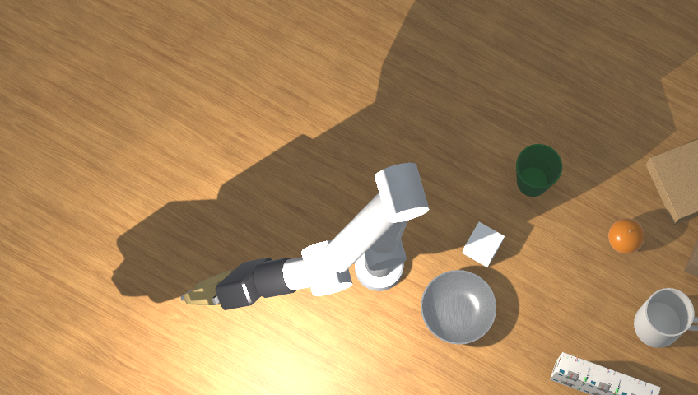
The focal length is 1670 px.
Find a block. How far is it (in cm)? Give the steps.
Location: (483, 244)
Opposite edges: (474, 259), (491, 229)
Span in the image = sqrt((491 - 474)^2 + (259 - 229)^2) = 34 px
True span: about 6.4 cm
Distance from the camera = focal length * true span / span in the image = 1670 * 6.4 / 34 = 314.4 cm
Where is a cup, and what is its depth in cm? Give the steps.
Location: (537, 169)
Opposite edges: (539, 144), (539, 195)
Span in the image = 195 - 144 = 51 px
True span: about 9.4 cm
Distance from the camera = focal length * true span / span in the image = 1670 * 9.4 / 51 = 307.8 cm
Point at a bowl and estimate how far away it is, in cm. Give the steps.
Location: (458, 307)
Opposite edges: (421, 306), (495, 306)
Span in the image = 495 - 421 = 74 px
True span: about 13.7 cm
Distance from the camera = focal length * true span / span in the image = 1670 * 13.7 / 74 = 309.2 cm
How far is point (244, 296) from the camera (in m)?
2.796
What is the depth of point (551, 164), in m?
3.107
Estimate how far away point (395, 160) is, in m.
3.164
